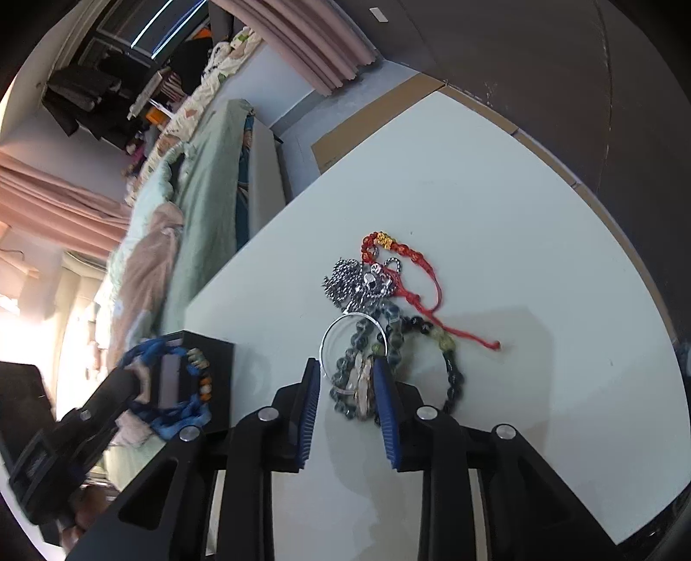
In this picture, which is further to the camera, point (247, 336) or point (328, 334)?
point (247, 336)

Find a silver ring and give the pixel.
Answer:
(340,345)

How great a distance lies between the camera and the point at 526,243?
0.12m

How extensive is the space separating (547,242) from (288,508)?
0.838ft

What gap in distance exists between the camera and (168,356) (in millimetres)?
134

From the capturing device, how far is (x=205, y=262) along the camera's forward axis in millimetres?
468

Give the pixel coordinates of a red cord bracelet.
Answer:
[406,263]

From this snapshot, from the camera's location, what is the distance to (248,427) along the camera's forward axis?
0.07 m

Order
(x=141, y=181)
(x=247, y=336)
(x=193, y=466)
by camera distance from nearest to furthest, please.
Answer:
(x=193, y=466)
(x=247, y=336)
(x=141, y=181)

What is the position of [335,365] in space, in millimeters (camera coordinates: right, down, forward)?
(-6, 47, 175)

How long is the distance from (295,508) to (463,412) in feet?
0.49

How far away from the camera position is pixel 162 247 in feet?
1.71

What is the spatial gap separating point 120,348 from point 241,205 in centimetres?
51.9

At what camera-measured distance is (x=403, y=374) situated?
0.475ft

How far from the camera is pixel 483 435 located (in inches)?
2.70

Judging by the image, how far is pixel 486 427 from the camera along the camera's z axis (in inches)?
4.25

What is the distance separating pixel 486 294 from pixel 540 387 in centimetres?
5.8

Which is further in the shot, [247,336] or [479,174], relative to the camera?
[247,336]

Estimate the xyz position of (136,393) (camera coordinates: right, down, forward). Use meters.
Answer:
(-0.122, 0.058, 0.112)
